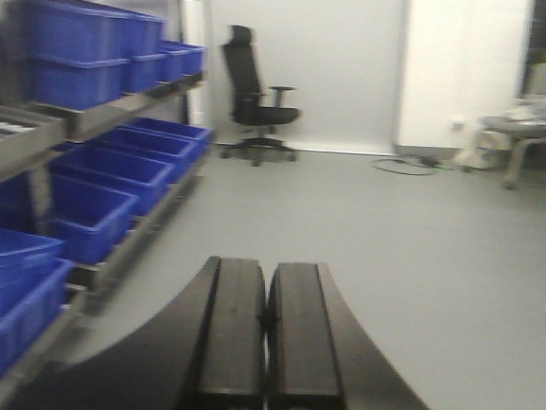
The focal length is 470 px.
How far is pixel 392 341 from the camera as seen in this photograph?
160.2cm

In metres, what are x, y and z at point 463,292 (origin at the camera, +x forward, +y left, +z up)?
(1.897, -0.745, -0.340)

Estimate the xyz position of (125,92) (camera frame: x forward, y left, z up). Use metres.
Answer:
(1.791, 0.574, 0.439)

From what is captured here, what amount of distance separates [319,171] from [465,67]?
1405mm

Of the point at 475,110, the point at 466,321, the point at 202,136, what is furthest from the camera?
the point at 475,110

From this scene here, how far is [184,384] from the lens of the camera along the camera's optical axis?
0.241 ft

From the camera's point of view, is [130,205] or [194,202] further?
[194,202]

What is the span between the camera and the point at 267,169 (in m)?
3.447

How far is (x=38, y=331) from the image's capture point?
1222 mm

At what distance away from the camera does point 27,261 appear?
1140 mm

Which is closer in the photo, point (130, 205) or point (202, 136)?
point (130, 205)

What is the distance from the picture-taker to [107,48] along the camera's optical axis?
153.8cm

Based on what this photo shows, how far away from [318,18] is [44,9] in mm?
2710

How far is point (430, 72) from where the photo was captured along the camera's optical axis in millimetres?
3647

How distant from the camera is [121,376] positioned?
0.239 feet

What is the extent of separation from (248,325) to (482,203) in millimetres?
2982

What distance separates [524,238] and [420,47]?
6.100ft

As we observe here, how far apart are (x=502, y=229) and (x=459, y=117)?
4.983ft

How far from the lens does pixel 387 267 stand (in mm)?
2074

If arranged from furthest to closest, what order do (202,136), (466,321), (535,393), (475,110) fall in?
1. (475,110)
2. (202,136)
3. (466,321)
4. (535,393)

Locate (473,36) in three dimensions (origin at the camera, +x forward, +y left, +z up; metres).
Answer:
(3.554, -1.512, 1.274)

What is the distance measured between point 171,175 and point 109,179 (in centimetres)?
38.8

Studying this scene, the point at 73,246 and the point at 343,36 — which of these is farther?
the point at 343,36
